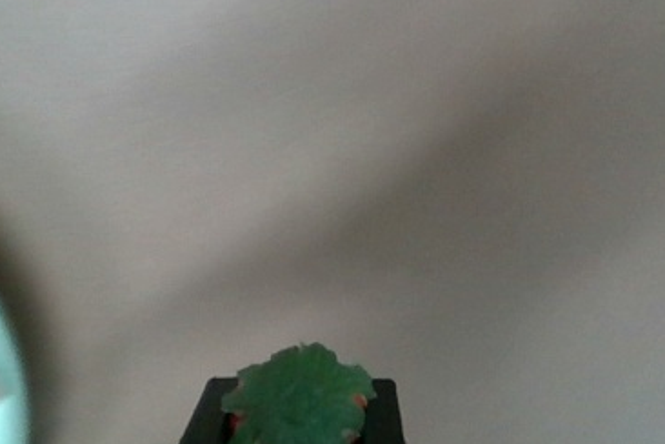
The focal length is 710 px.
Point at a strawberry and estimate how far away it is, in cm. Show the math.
Pixel: (295, 430)
Opposite edges: (230, 420), (360, 438)
Size in pixels = sqrt((360 - 230)^2 + (438 - 420)^2) = 131 px
Real size: about 2.6 cm
Depth = focal length * real size / size in pixels = 710 * 2.6 / 131 = 14.1 cm
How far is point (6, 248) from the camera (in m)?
0.239
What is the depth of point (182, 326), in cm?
24.8
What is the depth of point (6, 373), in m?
0.229
